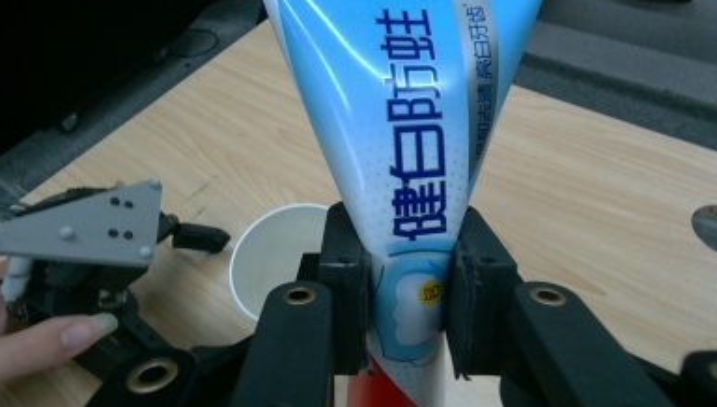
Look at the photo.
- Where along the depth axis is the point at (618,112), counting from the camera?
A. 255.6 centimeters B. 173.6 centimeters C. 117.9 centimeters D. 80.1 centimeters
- C. 117.9 centimeters
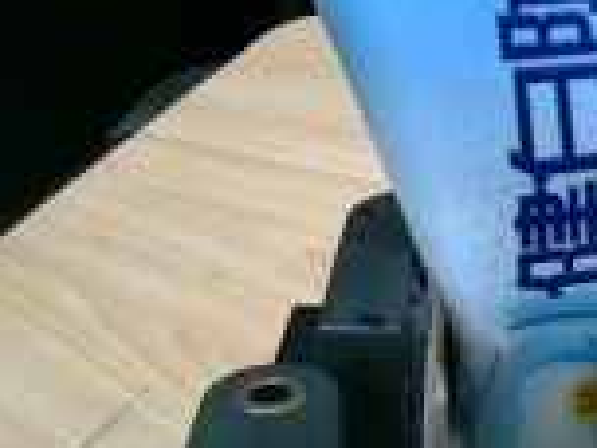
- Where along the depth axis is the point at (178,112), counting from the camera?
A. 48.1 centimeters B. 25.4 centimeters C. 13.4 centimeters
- A. 48.1 centimeters
